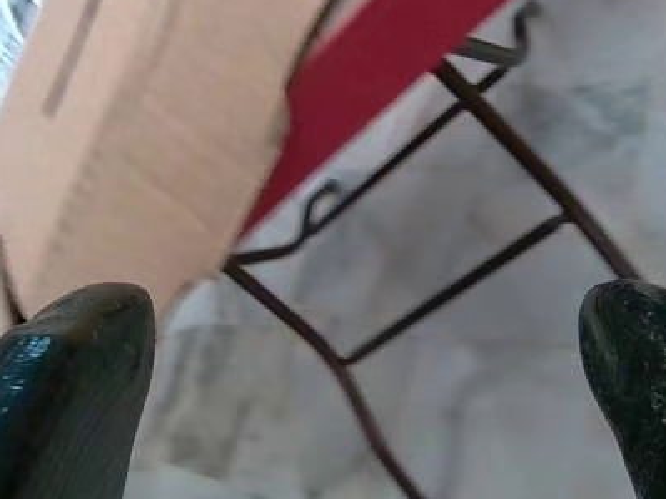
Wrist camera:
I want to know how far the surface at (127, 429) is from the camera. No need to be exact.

8 centimeters

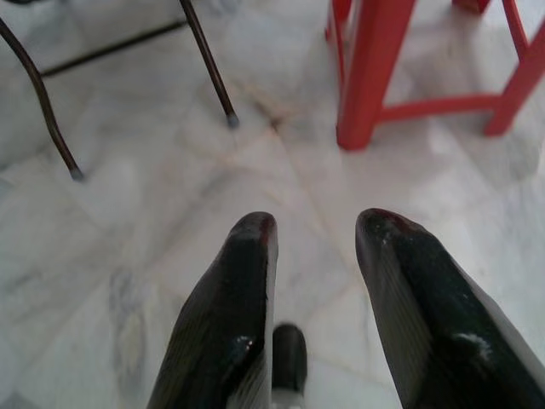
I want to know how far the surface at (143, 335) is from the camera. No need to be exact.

74 centimeters

